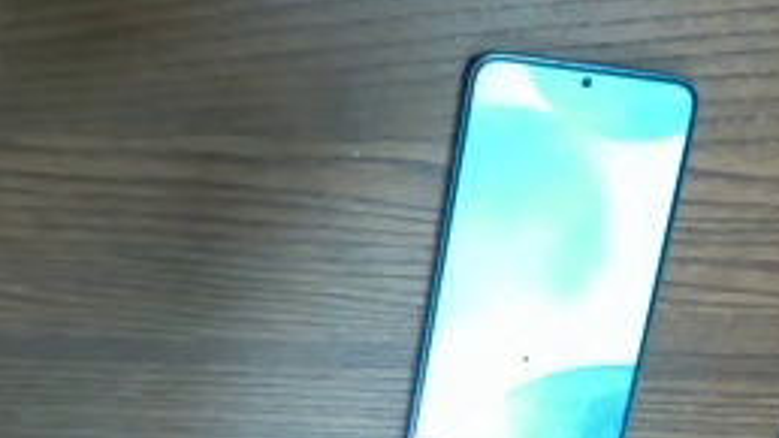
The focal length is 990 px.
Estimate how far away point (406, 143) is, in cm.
32.9
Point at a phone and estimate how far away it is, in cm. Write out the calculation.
Position in the image: (575, 128)
Edge pixels: (439, 265), (653, 300)
Apparent size = √((653 - 439)² + (300 - 265)²) = 217 px
Actual size ≈ 7.4 cm
Depth = focal length × actual size / apparent size = 990 × 7.4 / 217 = 33.8 cm
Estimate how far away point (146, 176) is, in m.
0.331
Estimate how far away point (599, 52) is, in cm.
32.2
